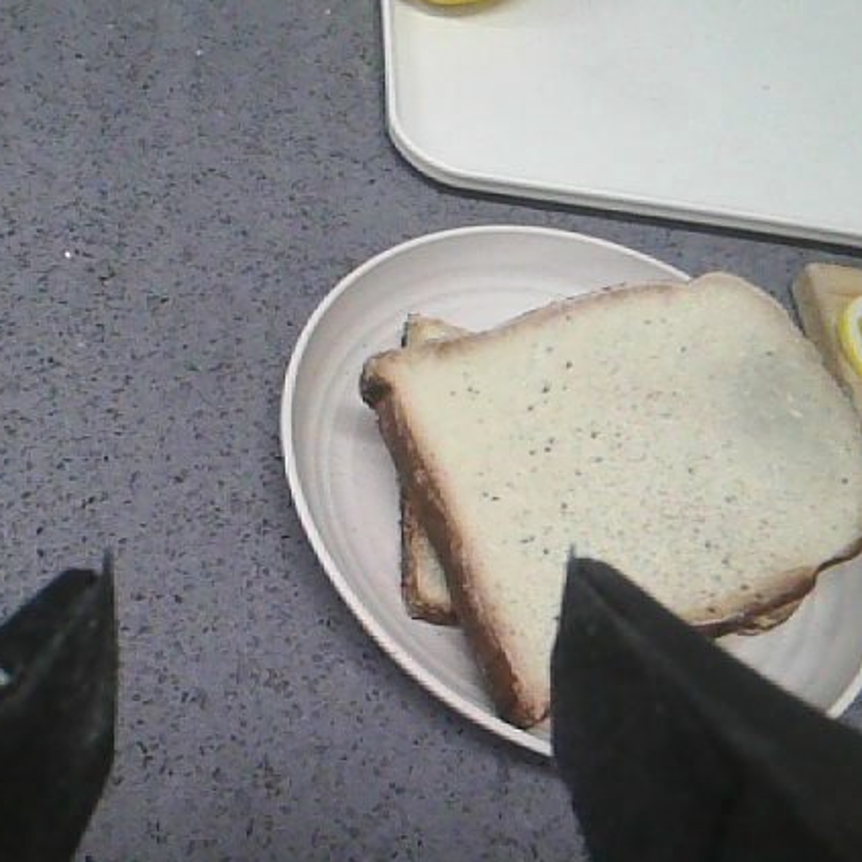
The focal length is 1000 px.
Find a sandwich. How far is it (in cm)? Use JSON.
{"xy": [606, 481], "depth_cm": 28.8}
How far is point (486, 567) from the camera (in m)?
0.272
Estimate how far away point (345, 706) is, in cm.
27.9
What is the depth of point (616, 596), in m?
0.102
